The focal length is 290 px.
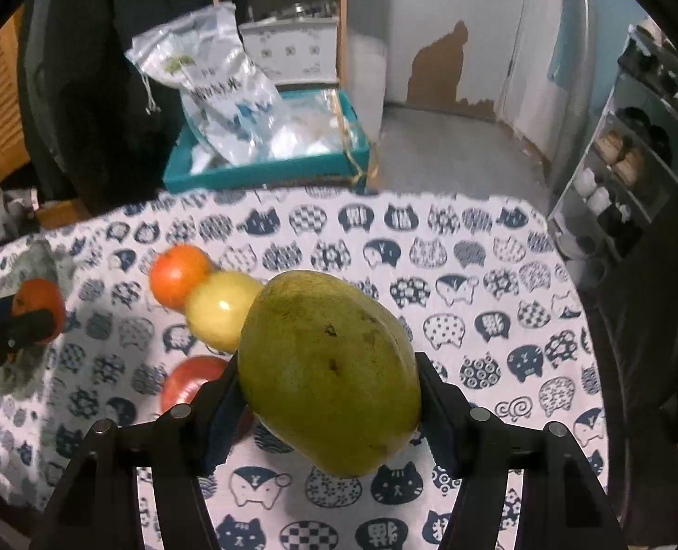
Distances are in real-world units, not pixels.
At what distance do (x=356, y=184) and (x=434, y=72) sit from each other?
126.9cm

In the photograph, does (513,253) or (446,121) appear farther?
(446,121)

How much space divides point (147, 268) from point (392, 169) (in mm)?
938

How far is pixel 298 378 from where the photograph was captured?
0.08 metres

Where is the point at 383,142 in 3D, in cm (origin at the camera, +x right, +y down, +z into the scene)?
(19.3, -56.5, 112.7)

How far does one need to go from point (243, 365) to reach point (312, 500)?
154 mm

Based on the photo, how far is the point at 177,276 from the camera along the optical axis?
223mm

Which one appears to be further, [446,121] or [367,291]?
[446,121]

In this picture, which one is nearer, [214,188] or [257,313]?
[257,313]

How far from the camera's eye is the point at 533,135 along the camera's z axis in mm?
1175

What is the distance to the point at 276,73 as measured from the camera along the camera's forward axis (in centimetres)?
54.0

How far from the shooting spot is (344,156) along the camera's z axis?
0.43 metres

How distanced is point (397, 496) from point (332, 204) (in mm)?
293

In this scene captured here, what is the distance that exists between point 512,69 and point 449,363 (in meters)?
1.74

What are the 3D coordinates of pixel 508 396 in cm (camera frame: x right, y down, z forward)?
(15.4, 10.8, 21.0)

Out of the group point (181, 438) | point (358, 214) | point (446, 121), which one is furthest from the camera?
point (446, 121)

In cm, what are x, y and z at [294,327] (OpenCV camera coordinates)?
(-1.4, 1.6, 8.6)

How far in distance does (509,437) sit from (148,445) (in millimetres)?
103

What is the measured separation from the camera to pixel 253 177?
427 millimetres

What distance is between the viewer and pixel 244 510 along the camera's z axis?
0.501 ft

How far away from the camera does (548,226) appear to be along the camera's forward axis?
0.88 meters

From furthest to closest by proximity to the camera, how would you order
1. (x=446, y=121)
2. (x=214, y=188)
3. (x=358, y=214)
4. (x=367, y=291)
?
(x=446, y=121)
(x=214, y=188)
(x=358, y=214)
(x=367, y=291)

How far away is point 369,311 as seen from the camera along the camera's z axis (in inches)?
3.69
